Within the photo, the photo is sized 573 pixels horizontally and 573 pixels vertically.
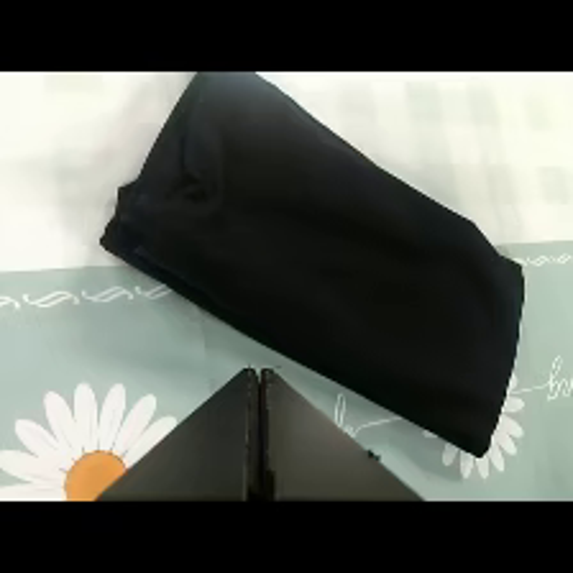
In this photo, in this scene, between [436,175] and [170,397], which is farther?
[436,175]

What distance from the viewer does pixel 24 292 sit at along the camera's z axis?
0.365 meters

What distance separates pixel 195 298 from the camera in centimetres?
41.0

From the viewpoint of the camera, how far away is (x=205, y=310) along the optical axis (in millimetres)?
415

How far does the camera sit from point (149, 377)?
38.7cm

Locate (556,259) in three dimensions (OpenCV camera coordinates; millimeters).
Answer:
(279, -36, 593)

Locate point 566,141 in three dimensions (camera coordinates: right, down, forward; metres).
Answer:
(0.311, -0.161, 0.639)

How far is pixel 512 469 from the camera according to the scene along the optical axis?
51.0cm

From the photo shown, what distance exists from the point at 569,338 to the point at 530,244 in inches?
3.77

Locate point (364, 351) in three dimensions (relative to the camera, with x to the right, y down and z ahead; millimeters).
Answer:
(72, 41, 456)

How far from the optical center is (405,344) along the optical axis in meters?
0.472

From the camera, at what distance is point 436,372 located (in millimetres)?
478

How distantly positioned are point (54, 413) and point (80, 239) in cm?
10.8

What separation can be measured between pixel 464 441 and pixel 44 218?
348 mm

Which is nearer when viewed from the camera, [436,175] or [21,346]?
[21,346]

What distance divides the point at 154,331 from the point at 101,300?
0.039 metres

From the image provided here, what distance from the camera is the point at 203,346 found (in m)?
0.409

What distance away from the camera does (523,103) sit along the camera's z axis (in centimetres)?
61.8

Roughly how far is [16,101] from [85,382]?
0.182 metres

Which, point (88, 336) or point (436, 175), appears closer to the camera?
point (88, 336)

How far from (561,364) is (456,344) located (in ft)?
0.473
